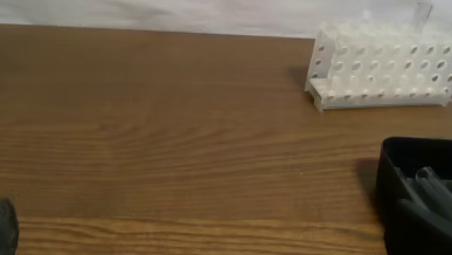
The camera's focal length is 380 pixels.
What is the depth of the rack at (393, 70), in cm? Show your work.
Actual size ~ 10.4 cm
Opposite edges: (388, 21), (392, 105)
Size in pixels = sqrt((392 - 388)**2 + (105 - 21)**2) = 84 px
Depth = focal length * actual size / size in pixels = 380 * 10.4 / 84 = 47.0 cm
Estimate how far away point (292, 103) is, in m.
0.469
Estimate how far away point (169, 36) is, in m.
0.614
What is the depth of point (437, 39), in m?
0.437
